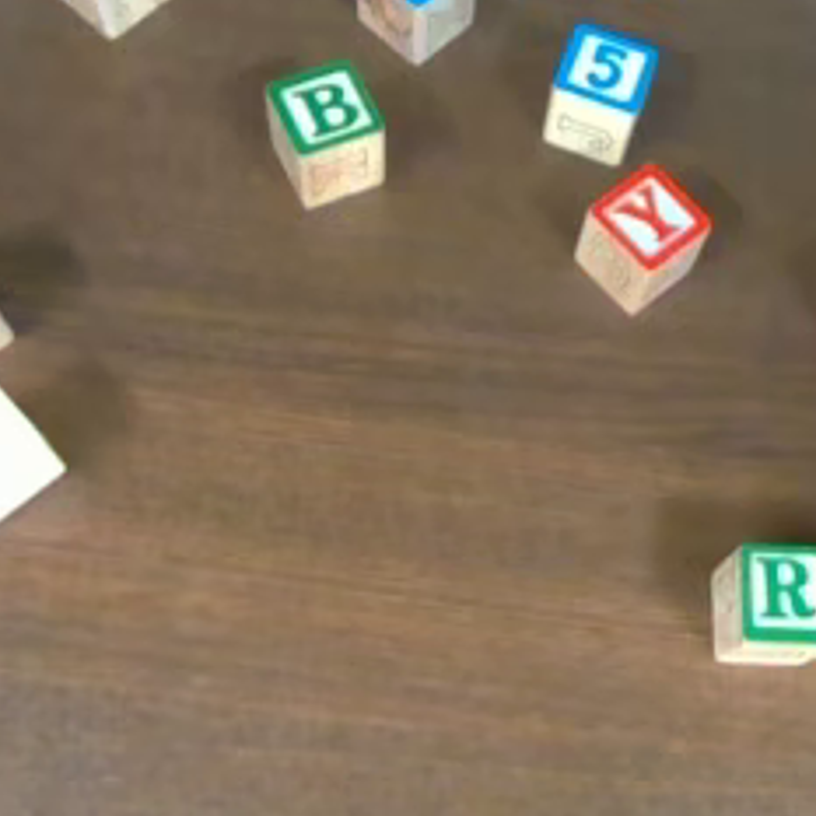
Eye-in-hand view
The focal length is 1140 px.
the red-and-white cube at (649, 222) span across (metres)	0.041
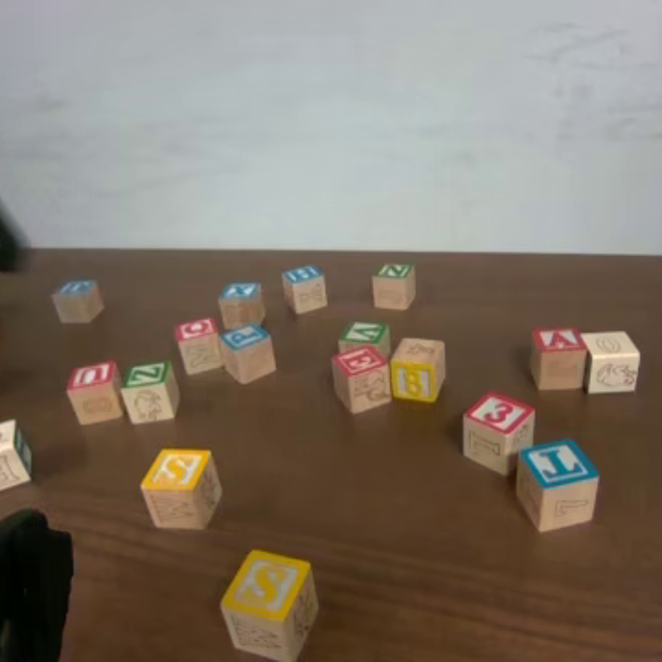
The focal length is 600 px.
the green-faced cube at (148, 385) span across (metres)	0.037
